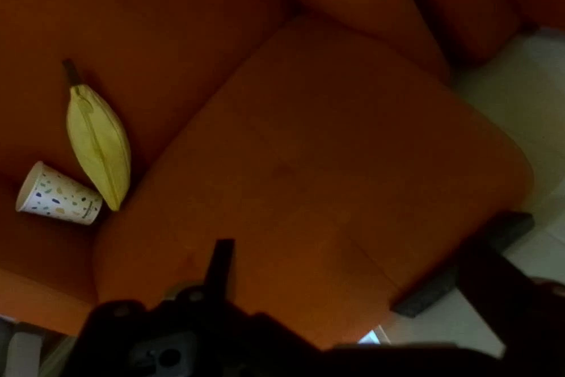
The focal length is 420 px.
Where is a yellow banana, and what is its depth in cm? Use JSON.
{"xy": [98, 139], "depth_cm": 68.3}
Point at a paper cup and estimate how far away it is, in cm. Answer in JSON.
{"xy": [53, 196], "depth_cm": 69.0}
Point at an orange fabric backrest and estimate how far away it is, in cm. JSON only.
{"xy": [156, 46], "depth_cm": 67.4}
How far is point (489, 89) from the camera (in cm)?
61.5
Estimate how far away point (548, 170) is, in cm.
49.4
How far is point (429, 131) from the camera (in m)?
0.469
